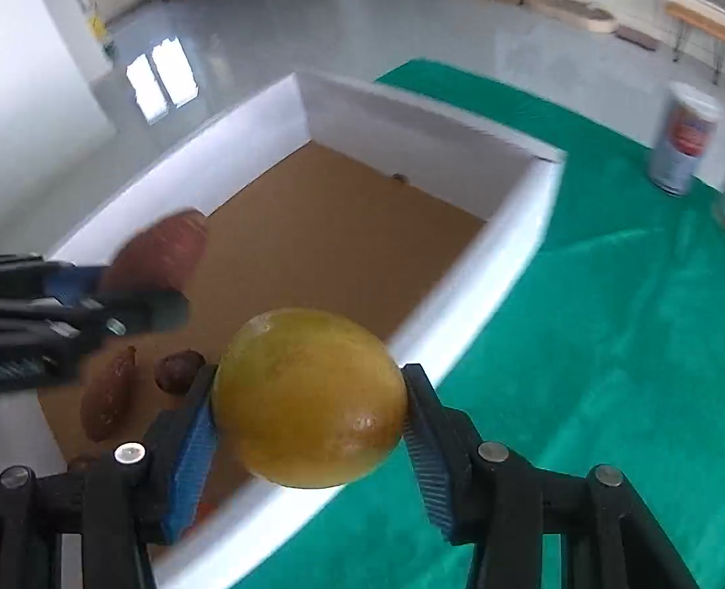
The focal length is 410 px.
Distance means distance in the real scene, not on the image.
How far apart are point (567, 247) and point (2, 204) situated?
2.145 m

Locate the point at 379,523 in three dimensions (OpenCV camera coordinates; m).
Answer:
(0.016, 0.154, 0.246)

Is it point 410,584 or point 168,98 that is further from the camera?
point 168,98

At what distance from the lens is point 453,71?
1.795 feet

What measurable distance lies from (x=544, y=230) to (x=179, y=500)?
14.83 inches

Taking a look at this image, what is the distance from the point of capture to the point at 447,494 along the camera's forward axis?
73mm

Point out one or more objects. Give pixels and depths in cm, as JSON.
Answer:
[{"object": "long brown sweet potato", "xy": [111, 394], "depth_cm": 28.3}, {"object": "yellow-green round fruit", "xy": [310, 398], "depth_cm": 9.5}, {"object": "green tablecloth", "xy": [635, 378], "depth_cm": 27.4}, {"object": "small dark fruit", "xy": [178, 372], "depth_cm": 29.0}]

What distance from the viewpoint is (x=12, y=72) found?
1.052m

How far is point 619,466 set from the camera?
240mm

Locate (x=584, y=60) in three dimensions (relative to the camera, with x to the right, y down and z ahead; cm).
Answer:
(115.5, -111.8, 157.7)

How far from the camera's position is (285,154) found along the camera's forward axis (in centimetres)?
45.0

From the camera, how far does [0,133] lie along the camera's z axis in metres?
1.156

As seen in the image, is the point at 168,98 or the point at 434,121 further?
the point at 168,98

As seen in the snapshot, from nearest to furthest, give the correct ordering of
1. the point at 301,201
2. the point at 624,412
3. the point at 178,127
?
the point at 624,412
the point at 301,201
the point at 178,127

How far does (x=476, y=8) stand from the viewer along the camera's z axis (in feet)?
6.619

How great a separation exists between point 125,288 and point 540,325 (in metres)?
0.295

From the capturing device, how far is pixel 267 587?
223 mm

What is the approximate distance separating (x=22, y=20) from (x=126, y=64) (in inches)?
60.61
